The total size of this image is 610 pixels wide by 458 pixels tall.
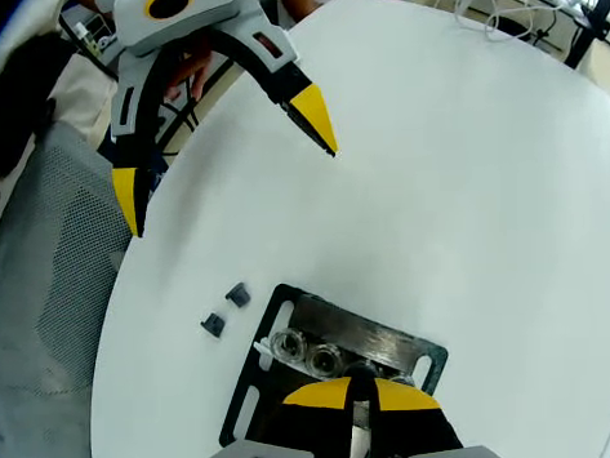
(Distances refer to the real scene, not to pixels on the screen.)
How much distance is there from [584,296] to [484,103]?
23.1 cm

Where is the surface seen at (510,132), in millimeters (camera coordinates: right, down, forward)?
(210, -110, 217)

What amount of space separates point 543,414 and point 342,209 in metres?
0.26

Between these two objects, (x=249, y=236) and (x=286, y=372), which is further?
(x=249, y=236)

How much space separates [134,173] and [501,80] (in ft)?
1.30

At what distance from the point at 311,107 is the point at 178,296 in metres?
0.19

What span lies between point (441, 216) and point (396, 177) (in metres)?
0.05

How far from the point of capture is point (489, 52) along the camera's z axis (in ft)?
0.88

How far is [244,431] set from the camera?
0.17 meters

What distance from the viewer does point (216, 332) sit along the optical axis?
19.6 cm

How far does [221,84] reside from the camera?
1.47 metres

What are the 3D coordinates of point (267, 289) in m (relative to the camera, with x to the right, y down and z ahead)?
(-0.030, 0.047, 0.209)

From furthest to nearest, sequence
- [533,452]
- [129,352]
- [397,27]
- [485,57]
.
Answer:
[397,27]
[485,57]
[129,352]
[533,452]

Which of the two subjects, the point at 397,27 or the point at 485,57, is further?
the point at 397,27

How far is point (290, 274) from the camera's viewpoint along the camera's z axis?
210 mm

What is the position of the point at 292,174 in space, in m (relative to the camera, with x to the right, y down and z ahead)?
(-0.012, -0.048, 0.241)

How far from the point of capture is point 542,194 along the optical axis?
188 millimetres

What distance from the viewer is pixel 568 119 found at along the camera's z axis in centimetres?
21.0

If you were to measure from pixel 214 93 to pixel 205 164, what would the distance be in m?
1.47

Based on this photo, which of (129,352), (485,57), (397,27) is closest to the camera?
(129,352)

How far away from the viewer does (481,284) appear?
6.92 inches

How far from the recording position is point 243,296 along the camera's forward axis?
7.91 inches

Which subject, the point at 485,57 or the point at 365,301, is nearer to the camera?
the point at 365,301
